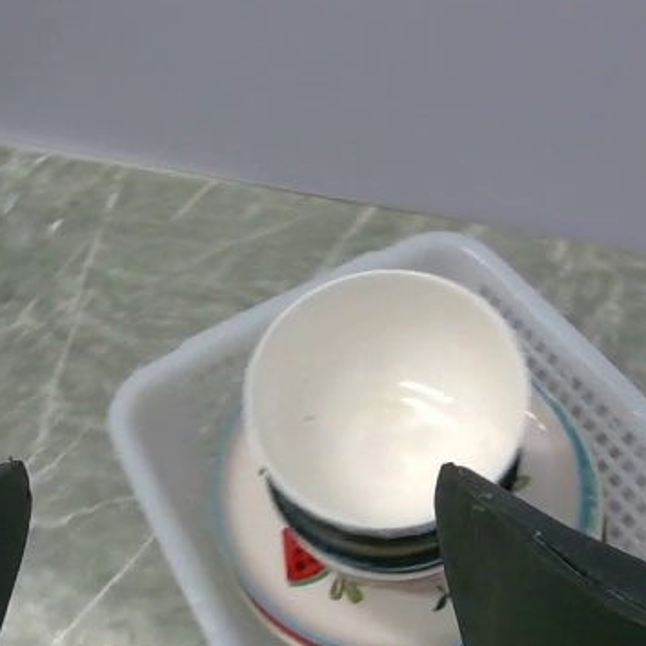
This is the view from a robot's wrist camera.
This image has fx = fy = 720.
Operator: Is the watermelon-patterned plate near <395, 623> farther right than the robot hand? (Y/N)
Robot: Y
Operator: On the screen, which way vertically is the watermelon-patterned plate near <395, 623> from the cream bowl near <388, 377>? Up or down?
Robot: down
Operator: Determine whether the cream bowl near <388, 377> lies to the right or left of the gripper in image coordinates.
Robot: right
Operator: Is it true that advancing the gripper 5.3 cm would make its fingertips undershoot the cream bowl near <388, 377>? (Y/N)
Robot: Y
